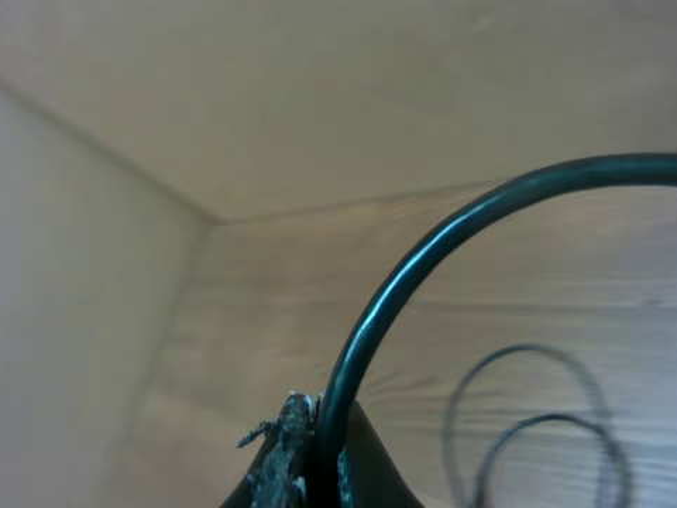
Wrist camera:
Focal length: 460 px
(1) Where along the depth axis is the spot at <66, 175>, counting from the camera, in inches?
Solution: about 33.6 inches
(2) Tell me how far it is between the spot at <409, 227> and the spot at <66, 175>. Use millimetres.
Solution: about 655 millimetres
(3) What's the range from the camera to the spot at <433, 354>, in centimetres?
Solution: about 53.8 centimetres
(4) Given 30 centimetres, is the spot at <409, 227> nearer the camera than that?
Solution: no
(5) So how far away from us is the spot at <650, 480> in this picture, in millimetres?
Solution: about 360 millimetres
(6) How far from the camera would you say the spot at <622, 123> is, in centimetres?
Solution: about 44.0 centimetres
